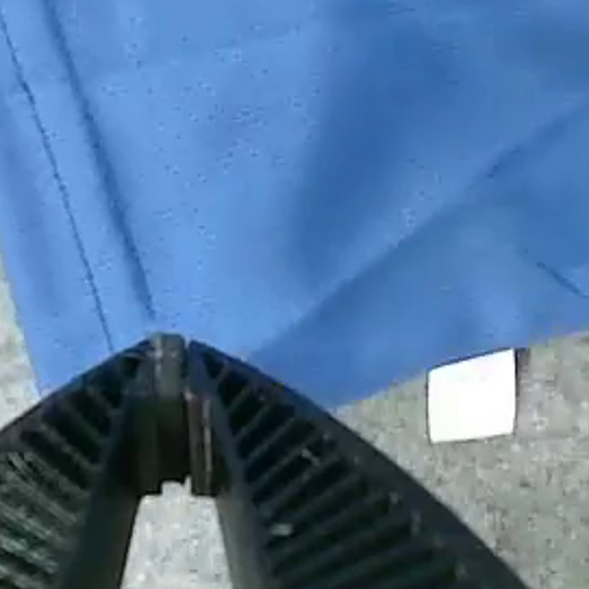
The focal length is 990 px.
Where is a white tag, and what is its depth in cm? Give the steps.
Position in the image: (472, 396)
Edge pixels: (427, 396), (516, 396)
Size in the image = 516 - 427 = 89 px
Physical size ≈ 1.5 cm
Distance from the camera = focal length * physical size / size in the image = 990 * 1.5 / 89 = 16.7 cm
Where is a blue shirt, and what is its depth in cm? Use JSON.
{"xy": [422, 11], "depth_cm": 15.2}
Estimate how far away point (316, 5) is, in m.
0.153
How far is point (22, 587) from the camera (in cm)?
8.5
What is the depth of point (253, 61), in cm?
15.4
